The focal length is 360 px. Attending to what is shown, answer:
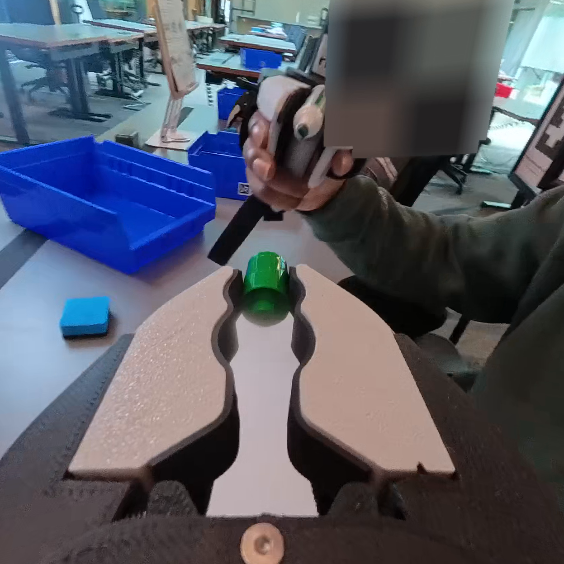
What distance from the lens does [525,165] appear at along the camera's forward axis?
0.985 m

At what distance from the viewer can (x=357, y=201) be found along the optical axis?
40.7 cm

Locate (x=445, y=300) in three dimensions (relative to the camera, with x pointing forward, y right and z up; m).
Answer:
(0.476, 0.206, -0.026)

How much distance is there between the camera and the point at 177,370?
8.1 cm

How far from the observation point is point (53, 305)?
447 millimetres

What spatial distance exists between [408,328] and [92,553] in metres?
0.470

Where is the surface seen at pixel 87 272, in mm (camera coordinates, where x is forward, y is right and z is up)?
(512, -283, 13)

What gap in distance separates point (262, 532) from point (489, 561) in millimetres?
33

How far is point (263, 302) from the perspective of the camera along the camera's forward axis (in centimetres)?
12.2

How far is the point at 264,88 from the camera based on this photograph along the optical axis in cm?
24.5

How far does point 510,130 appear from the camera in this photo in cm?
493.4

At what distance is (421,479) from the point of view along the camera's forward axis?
6.2 centimetres

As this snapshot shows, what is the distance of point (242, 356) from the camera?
0.423 m

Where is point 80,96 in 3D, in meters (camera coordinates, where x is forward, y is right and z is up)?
(3.766, -2.104, 1.913)

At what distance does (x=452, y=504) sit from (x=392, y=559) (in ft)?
0.055
